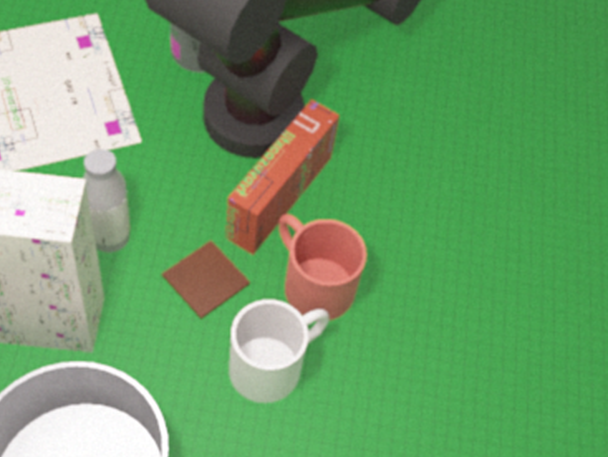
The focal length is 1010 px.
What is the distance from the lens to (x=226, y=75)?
43.84 inches

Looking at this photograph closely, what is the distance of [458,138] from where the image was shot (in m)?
1.247

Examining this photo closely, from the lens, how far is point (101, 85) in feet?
4.062

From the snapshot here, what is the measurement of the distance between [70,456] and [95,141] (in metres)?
0.382

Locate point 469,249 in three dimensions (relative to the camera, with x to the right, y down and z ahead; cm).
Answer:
(19.2, 2.4, 116.4)

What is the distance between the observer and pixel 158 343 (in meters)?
1.067

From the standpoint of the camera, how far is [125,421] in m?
1.015

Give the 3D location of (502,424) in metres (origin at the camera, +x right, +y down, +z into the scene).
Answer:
(0.208, 0.206, 1.054)

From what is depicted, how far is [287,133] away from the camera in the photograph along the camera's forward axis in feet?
3.674

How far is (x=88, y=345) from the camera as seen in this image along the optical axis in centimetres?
104.0

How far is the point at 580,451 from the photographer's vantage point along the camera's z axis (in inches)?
41.19

